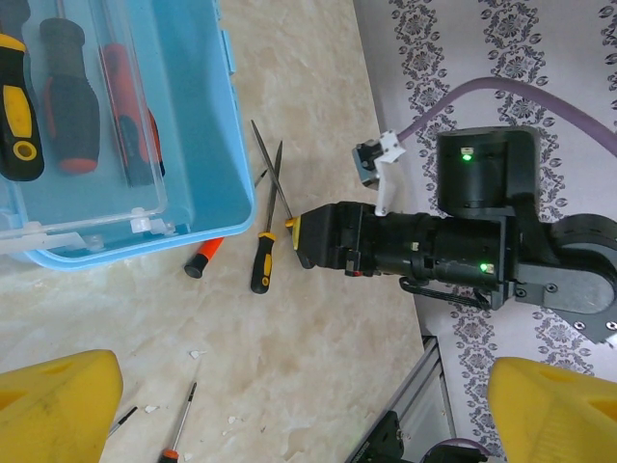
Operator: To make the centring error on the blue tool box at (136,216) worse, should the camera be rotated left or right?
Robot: right
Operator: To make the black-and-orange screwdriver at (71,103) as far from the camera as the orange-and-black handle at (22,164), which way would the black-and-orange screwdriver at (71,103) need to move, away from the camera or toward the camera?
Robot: toward the camera
